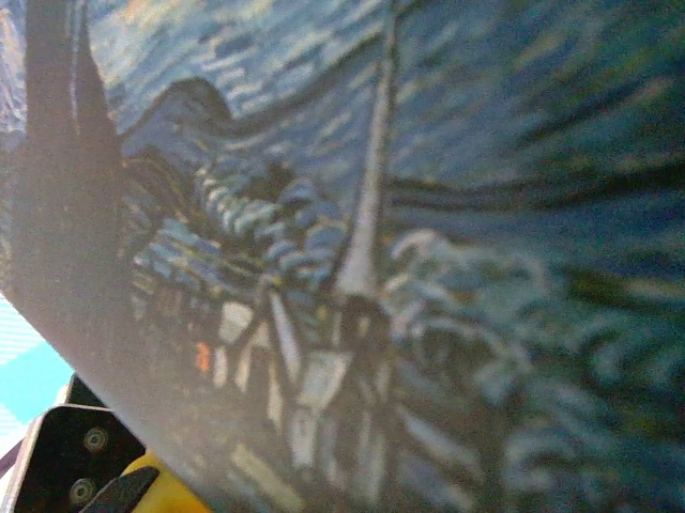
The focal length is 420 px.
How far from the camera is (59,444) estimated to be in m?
0.158

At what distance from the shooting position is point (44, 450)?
0.508ft

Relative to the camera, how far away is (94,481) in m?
0.161

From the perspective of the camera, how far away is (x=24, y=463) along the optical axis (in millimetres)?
152
